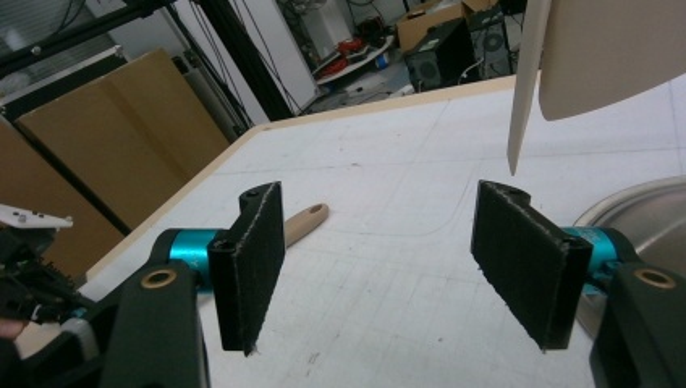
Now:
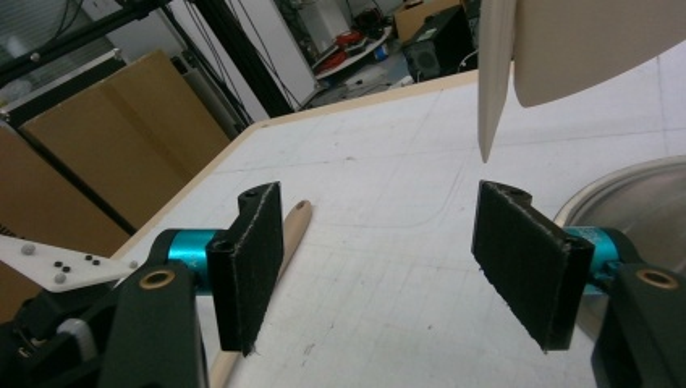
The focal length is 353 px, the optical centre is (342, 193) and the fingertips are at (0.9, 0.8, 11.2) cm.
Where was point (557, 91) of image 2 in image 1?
[580, 104]
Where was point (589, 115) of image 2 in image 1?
[601, 131]
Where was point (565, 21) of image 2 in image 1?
[593, 35]
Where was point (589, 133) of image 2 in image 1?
[602, 148]
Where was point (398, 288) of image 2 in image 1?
[407, 298]
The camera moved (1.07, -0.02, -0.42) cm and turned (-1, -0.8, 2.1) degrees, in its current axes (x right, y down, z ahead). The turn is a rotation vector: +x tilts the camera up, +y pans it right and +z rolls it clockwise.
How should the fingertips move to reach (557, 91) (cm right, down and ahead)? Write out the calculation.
Same point in image 1: (580, 104)
Lens distortion: small
With the camera's turn undone = (580, 104) rotated by (1, 0.8, -2.1) degrees = (585, 88)
Shift in x = 585 - 557 = 28 px
Pixels from centre = 585 - 342 = 243 px
Depth = (focal length * move right - pixels from centre * move ahead) / shift = (353 * 1.07 - 243 * (-0.42)) / 28 = (377.71 - (-102.06)) / 28 = 479.77 / 28 = 17.1 cm
Right of the camera = (x - centre x) * depth / focal length = (557 - 342) * 17.1 / 353 = 10.4 cm
Down from the camera = (y - centre y) * depth / focal length = (91 - 193) * 17.1 / 353 = -4.9 cm
Offset = (right, down, depth) - fingertips = (10.4, -4.9, 17.1) - (0.9, 0.8, 11.2) = (9.5, -5.7, 5.9) cm
Between the fingers? no
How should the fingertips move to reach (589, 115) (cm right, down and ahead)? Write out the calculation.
Same point in image 1: (601, 131)
Lens distortion: small
With the camera's turn undone = (601, 131) rotated by (1, 0.8, -2.1) degrees = (607, 114)
Shift in x = 607 - 589 = 18 px
Pixels from centre = 607 - 342 = 265 px
Depth = (focal length * move right - pixels from centre * move ahead) / shift = (353 * 1.07 - 265 * (-0.42)) / 18 = (377.71 - (-111.3)) / 18 = 489.01 / 18 = 27.2 cm
Right of the camera ~ 19.3 cm
Down from the camera ~ -6.1 cm
Offset = (right, down, depth) - fingertips = (19.3, -6.1, 27.2) - (0.9, 0.8, 11.2) = (18.4, -6.9, 16.0) cm
Between the fingers? no
